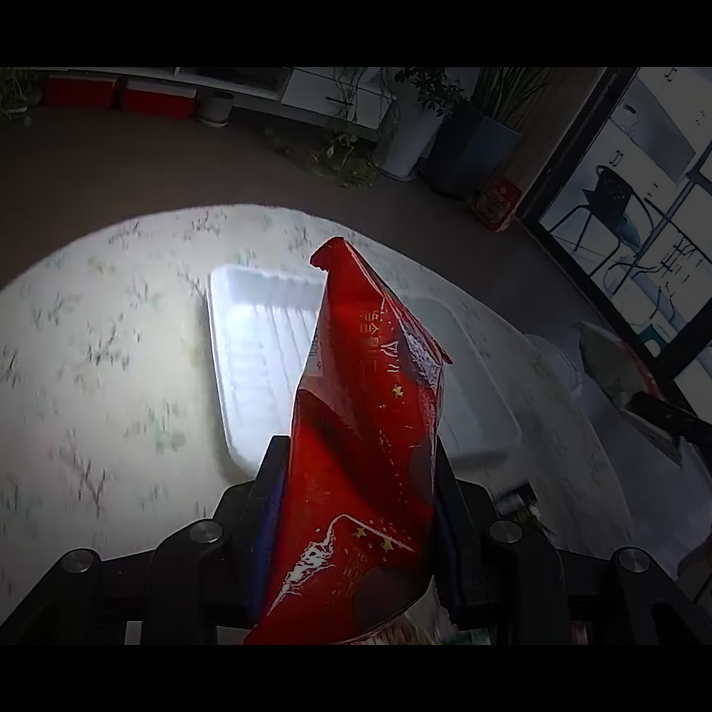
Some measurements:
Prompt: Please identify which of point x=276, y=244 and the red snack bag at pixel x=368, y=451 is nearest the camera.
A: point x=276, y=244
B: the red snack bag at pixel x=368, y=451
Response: B

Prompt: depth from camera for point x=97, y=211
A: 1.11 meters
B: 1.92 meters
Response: A

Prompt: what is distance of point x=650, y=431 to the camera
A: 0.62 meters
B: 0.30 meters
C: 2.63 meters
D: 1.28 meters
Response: B

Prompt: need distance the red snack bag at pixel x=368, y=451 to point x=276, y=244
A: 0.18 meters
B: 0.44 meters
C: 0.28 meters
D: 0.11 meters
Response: B

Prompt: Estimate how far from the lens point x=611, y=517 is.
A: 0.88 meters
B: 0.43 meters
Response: B

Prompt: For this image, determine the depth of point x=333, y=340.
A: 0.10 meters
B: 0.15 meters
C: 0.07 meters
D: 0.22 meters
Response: A

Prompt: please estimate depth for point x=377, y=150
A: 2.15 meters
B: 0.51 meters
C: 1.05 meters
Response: A

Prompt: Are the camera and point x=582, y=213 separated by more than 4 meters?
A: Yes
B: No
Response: B

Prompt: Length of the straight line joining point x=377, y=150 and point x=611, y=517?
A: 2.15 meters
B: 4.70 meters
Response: A

